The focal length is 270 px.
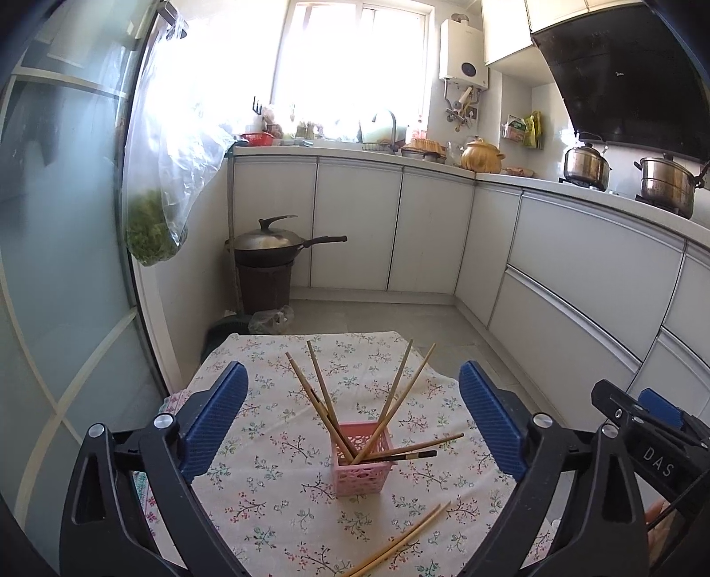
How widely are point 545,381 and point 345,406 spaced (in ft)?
2.471

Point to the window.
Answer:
(351,67)

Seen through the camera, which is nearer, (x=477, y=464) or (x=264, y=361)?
(x=477, y=464)

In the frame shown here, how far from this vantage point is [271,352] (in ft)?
1.989

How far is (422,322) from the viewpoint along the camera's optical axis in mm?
1377

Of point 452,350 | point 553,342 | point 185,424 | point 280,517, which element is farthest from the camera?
point 452,350

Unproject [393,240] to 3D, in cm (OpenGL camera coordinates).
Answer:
(19.6, 24.9, -136.2)

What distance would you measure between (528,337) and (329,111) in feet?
5.827

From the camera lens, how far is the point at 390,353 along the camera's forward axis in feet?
2.143

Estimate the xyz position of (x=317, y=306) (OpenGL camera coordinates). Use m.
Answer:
(-0.195, -0.085, -1.408)

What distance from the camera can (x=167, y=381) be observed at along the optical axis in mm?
462

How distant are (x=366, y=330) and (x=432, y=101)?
1.609m

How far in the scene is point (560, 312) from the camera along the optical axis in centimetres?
72.8

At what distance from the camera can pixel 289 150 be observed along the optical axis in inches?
43.68

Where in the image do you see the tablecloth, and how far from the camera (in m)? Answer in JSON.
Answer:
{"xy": [275, 444], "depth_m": 0.391}

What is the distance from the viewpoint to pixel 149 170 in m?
0.255

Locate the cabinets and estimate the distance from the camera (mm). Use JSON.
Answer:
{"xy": [355, 222], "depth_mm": 1300}

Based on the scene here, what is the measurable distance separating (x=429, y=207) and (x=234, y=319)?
105.7 centimetres

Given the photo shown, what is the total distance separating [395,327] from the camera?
1.313 m

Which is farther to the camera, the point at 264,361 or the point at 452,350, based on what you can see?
the point at 452,350
